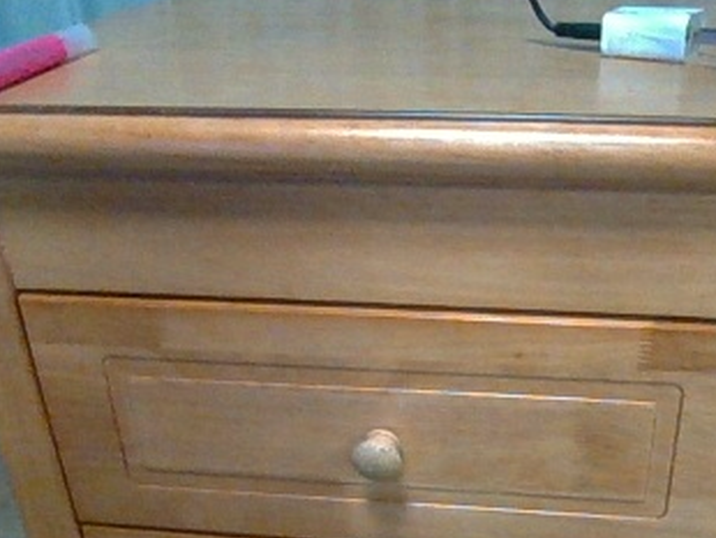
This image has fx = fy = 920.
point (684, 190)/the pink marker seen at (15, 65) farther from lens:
the pink marker seen at (15, 65)
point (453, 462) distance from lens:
47.9 centimeters
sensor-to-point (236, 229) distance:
45.0 centimeters
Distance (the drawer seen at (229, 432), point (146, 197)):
13.5 centimeters
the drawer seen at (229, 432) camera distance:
50.0 centimeters
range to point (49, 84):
48.6 centimeters
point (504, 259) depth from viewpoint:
42.8 centimeters
